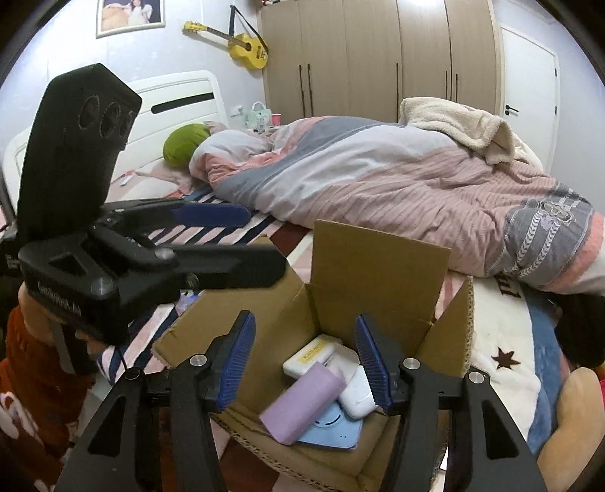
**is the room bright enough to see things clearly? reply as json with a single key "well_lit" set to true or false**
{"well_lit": true}

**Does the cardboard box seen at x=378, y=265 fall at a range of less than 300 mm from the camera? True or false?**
true

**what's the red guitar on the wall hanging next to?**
the guitar is actually yellow, not red, and it's hanging near the tall wardrobe.

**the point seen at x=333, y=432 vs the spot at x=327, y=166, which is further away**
the spot at x=327, y=166

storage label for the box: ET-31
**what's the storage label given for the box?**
the storage label for the box is ET-31.

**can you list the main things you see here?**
there's a bed with rumpled bedding, an open cardboard box with small items in it, black gripper parts, a wardrobe, a small guitar, a framed picture and a white door.

